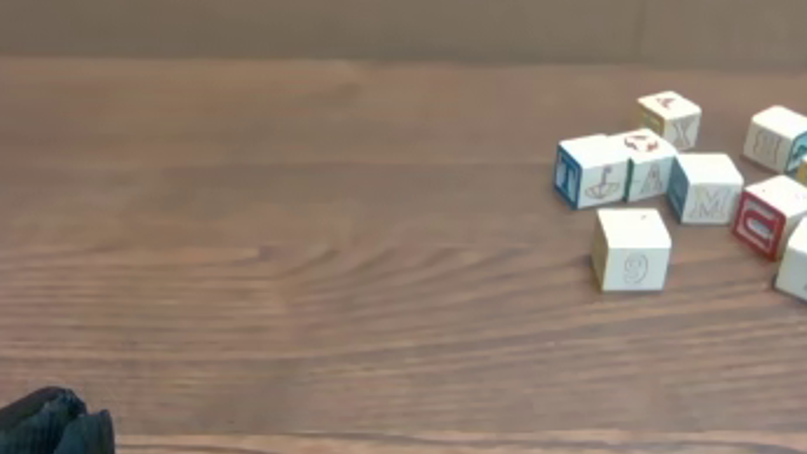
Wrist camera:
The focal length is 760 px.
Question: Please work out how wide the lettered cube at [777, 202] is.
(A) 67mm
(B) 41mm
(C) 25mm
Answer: B

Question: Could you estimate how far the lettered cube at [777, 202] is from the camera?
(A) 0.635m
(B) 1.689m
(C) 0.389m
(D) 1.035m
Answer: C

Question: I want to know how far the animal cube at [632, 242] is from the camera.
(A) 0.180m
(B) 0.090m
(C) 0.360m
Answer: C

